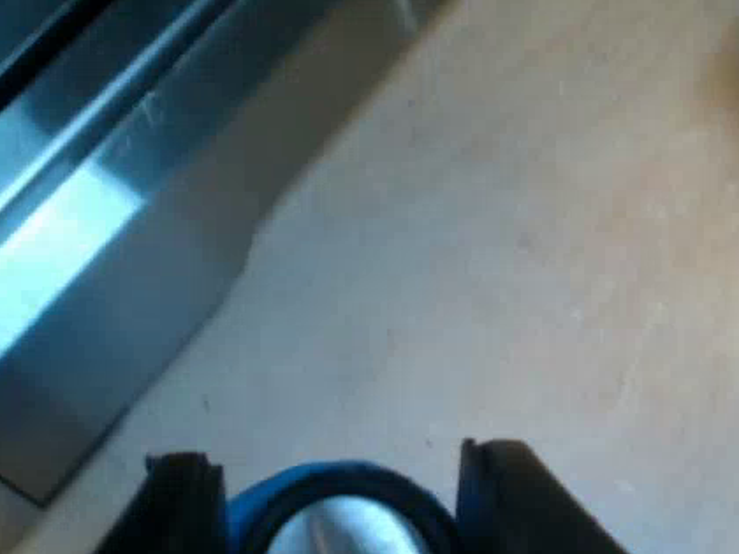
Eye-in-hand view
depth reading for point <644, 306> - 0.22 m
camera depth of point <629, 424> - 0.21 m
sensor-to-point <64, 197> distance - 0.16 m
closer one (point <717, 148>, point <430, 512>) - point <430, 512>
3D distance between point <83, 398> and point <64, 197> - 0.04 m
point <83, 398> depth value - 0.18 m
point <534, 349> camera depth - 0.22 m
